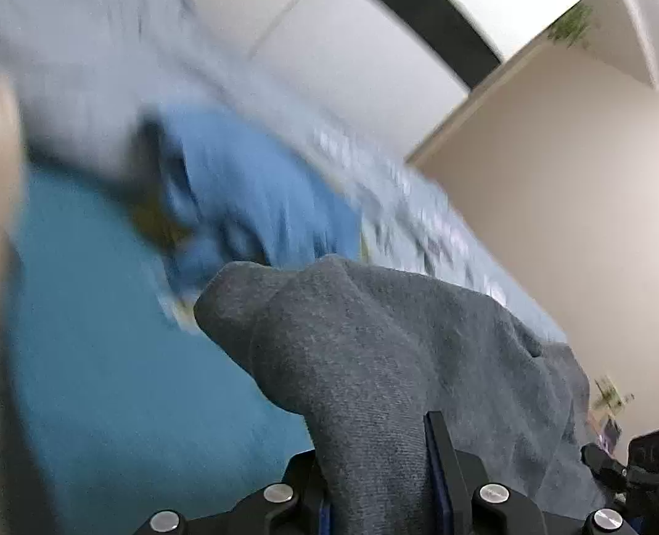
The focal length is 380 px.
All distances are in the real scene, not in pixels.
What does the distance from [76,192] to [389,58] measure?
1651 millimetres

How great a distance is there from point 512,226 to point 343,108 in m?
1.53

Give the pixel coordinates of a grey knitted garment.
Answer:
[375,331]

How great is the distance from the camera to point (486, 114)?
3032mm

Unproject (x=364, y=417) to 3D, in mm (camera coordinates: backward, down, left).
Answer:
(-94, 40, -9)

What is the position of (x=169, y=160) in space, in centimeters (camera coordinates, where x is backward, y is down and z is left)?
(-36.6, -11.6, 17.1)

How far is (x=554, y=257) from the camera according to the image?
2.17 metres

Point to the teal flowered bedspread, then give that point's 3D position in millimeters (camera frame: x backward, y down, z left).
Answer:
(116,381), at (-240, 77, 161)

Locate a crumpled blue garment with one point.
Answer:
(251, 183)

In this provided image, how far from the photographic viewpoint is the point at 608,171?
79.59 inches

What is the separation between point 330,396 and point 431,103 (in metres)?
2.01

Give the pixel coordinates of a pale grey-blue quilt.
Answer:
(85, 42)

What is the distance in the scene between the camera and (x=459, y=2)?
56.23 inches

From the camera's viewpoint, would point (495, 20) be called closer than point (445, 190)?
Yes

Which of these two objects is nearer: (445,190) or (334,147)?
(334,147)

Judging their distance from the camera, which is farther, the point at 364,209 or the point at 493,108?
the point at 493,108

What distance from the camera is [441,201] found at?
4.951 ft

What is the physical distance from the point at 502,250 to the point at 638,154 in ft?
4.16

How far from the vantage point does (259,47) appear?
1434 mm

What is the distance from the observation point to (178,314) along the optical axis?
0.33 m

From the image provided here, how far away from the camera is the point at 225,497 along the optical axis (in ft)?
0.73
